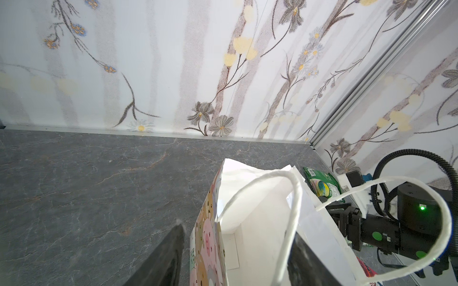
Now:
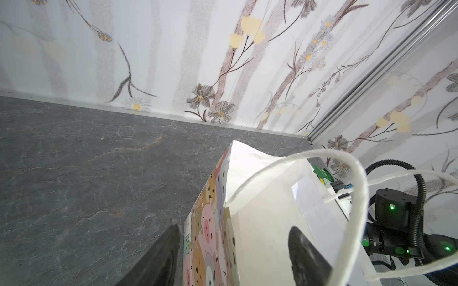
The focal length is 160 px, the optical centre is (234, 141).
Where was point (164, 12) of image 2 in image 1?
[162, 43]
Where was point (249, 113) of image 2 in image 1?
[249, 124]
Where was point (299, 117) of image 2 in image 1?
[298, 124]
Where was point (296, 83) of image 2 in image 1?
[292, 92]
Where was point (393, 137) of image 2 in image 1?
[395, 136]
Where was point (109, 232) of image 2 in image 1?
[118, 251]
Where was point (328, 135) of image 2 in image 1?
[330, 138]
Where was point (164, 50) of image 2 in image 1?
[164, 75]
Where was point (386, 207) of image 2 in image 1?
moved
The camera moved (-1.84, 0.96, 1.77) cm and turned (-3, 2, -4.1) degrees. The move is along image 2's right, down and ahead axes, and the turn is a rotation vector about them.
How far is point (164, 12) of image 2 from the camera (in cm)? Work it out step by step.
In image 1: (162, 43)
Lens distortion: small, but non-square pixels can throw off triangulation
Depth by eye ≈ 36.6 cm
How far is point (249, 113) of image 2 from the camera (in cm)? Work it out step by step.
In image 1: (249, 124)
Lens distortion: small
Corrected for the turn = (249, 124) rotated by (3, -2, 4.1) degrees = (245, 116)
Disparity in x = 245 - 249 = -4 px, too small to triangulate
Depth by eye ≈ 67.9 cm
